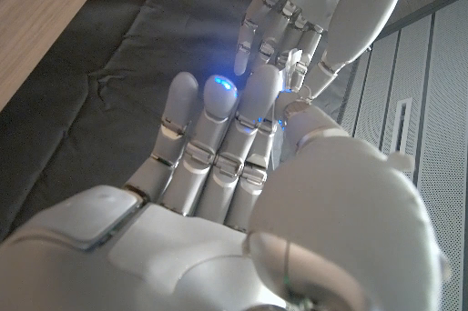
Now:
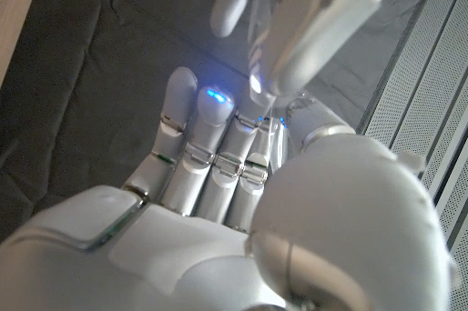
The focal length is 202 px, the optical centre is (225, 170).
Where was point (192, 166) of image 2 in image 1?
moved
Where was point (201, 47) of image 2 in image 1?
hidden
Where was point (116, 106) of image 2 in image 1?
[90, 186]
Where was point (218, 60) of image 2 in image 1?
hidden
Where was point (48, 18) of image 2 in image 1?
[30, 102]
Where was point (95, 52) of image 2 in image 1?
[75, 134]
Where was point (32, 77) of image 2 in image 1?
out of view
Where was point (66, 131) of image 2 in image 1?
[25, 215]
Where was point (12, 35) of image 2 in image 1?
out of view
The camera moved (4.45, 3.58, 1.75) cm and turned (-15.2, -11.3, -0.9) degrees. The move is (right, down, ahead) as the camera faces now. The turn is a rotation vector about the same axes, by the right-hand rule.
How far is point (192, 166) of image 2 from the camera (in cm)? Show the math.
In image 1: it moved, so can't triangulate
Estimated depth ≈ 10.7 cm
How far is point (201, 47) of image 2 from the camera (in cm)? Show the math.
In image 1: hidden, so can't triangulate
Estimated depth ≈ 45.5 cm
